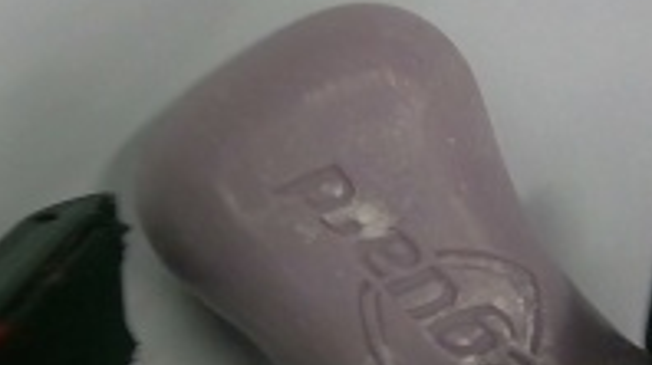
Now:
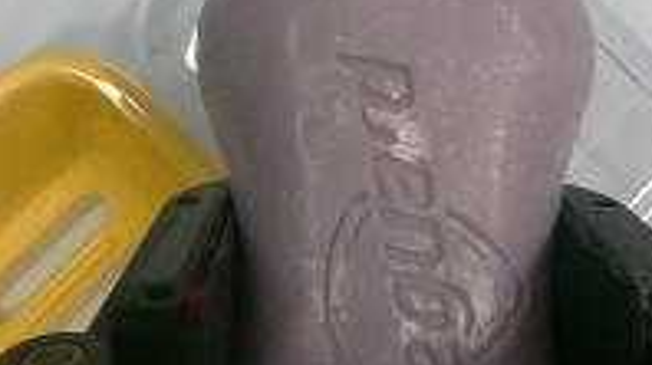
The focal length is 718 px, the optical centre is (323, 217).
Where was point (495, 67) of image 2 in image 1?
moved
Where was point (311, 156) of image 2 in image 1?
moved
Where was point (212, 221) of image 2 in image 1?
on the gripper
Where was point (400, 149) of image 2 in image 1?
moved
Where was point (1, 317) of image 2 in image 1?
out of view
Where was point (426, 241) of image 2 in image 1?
moved
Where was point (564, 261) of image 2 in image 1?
on the gripper
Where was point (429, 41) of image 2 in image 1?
moved
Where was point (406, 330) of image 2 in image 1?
moved
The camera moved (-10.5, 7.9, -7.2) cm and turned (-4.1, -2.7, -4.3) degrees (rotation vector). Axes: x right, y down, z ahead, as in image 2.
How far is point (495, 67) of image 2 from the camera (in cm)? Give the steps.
Same point in image 1: it moved, so can't triangulate
Estimated depth ≈ 8.4 cm
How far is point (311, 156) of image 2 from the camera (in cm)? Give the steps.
Same point in image 1: it moved, so can't triangulate
Estimated depth ≈ 8.3 cm
